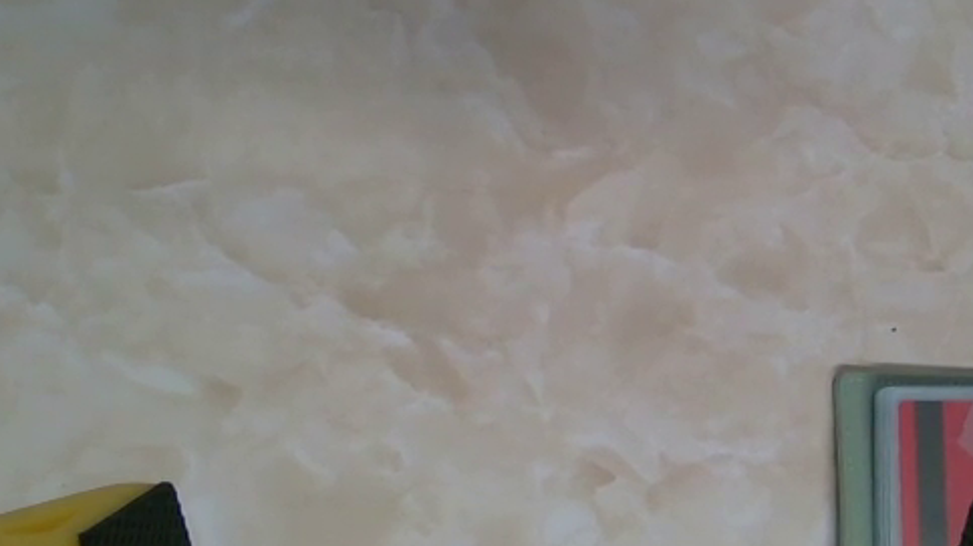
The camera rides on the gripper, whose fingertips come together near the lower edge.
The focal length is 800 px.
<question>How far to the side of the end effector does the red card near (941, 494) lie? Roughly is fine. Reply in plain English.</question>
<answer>In the left-right direction, the red card near (941, 494) is displaced from the claw by 13 centimetres to the right.</answer>
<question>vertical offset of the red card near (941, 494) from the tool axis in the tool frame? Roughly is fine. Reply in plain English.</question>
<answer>The gripper's vertical error to the red card near (941, 494), expressed in its own frame, is 12 centimetres down.</answer>
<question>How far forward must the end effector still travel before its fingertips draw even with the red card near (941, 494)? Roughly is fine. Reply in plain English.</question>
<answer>The gripper's remaining advance to be level with the red card near (941, 494) is 13 centimetres.</answer>
